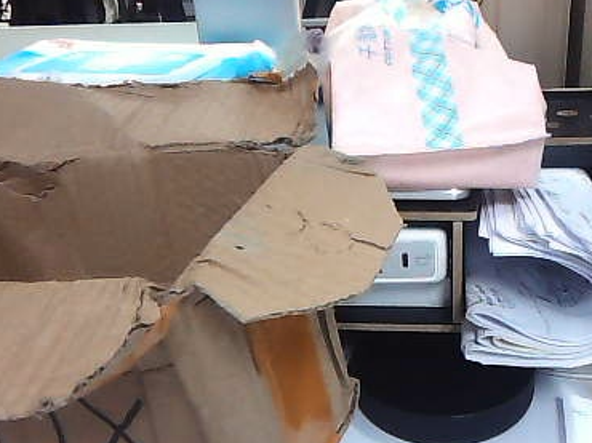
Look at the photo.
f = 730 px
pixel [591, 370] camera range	40.6 centimetres
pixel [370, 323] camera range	39.2 centimetres
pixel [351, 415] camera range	36.7 centimetres
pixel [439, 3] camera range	44.0 centimetres
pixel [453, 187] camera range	35.3 centimetres
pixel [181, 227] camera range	35.5 centimetres
